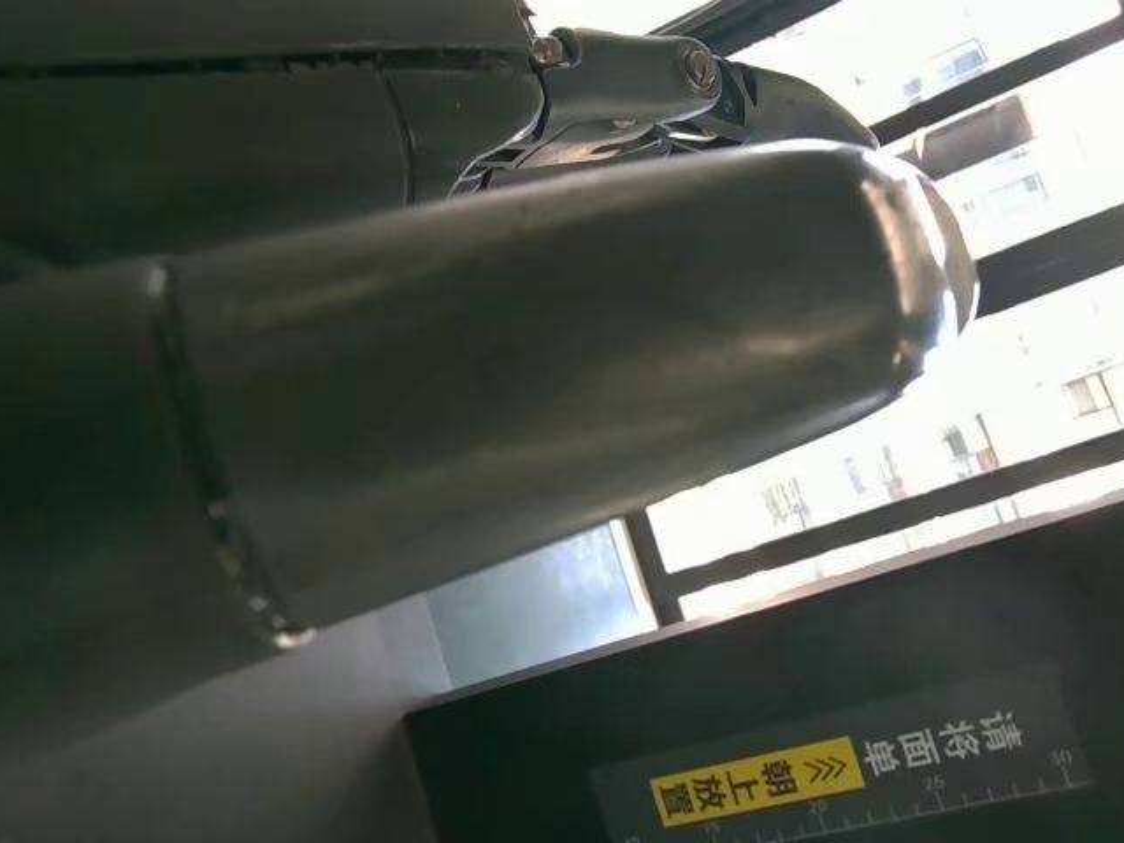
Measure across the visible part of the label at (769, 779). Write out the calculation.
Physical size ≈ 9.3 cm
Endpoints: (656, 804), (857, 761)
Size in pixels = √((857 − 656)² + (804 − 761)²) = 206 px
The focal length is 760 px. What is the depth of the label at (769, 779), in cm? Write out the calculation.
Depth = focal length × physical size ÷ size in pixels = 760 × 9.3 ÷ 206 = 34.3 cm
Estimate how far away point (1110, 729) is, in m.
0.284
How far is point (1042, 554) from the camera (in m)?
0.294
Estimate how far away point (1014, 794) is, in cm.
29.4
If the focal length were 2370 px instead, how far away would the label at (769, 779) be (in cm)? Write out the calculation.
Depth = focal length × physical size ÷ size in pixels = 2370 × 9.3 ÷ 206 = 107.0 cm
